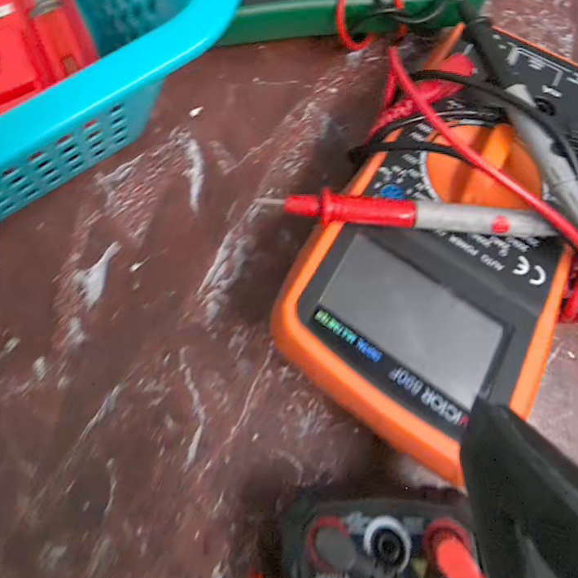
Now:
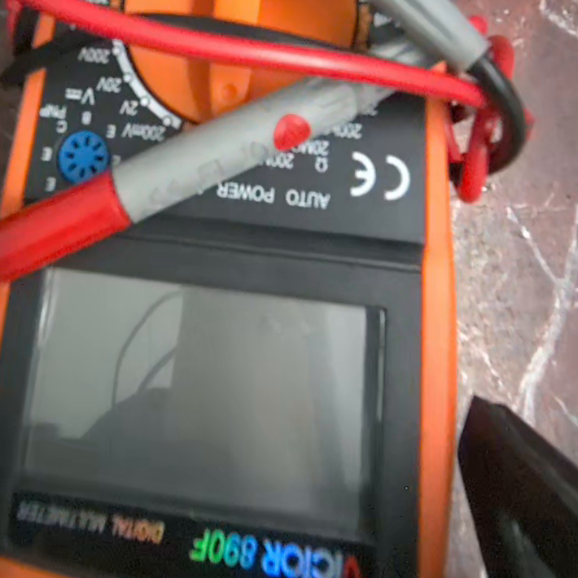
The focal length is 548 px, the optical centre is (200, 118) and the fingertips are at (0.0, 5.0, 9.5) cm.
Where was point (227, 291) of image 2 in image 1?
[437, 283]
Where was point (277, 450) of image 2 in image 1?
[442, 358]
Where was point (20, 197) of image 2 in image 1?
[358, 196]
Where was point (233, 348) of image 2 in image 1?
[434, 307]
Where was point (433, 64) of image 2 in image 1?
[572, 231]
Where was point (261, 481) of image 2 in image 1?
[431, 365]
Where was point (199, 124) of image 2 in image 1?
[455, 203]
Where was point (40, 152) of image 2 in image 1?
[374, 183]
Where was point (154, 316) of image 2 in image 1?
[401, 274]
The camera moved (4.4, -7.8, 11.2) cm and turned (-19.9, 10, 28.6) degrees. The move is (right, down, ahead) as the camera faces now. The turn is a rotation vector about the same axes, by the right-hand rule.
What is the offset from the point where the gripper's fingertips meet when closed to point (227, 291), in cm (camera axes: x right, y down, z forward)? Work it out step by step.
Match in image 1: (437, 283)
Lens distortion: small
With the camera's turn undone = (437, 283) rotated by (19.9, -10, -28.6) degrees = (332, -10)
Shift in y = -10 - 291 = -301 px
Pixels from centre = -10 - 118 = -128 px
Depth = (focal length · move down - pixels from centre · move ahead) / shift = (548 · (-7.8) - (-128) · 11.2) / (-301) = (-4274.4 - (-1433.6)) / (-301) = -2840.8 / (-301) = 9.4 cm
Right of the camera ≈ 0.4 cm
Down from the camera ≈ 2.8 cm
From the fingertips = (right, down, depth) - fingertips = (0.4, 2.8, 9.4) - (0.0, 5.0, 9.5) = (0.4, -2.2, -0.1) cm
Between the fingers? no
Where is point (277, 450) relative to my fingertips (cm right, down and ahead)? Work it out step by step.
Match in image 1: (442, 358)
Lens distortion: small
With the camera's turn undone = (442, 358) rotated by (19.9, -10, -28.6) degrees = (359, 49)
Shift in y = 49 - 450 = -401 px
Pixels from centre = 49 - 118 = -69 px
Depth = (focal length · move down - pixels from centre · move ahead) / shift = (548 · (-7.8) - (-69) · 11.2) / (-401) = (-4274.4 - (-772.8)) / (-401) = -3501.6 / (-401) = 8.7 cm
Right of the camera ≈ 1.2 cm
Down from the camera ≈ 5.0 cm
From the fingertips = (right, down, depth) - fingertips = (1.2, 5.0, 8.7) - (0.0, 5.0, 9.5) = (1.2, 0.0, -0.8) cm
Between the fingers? yes
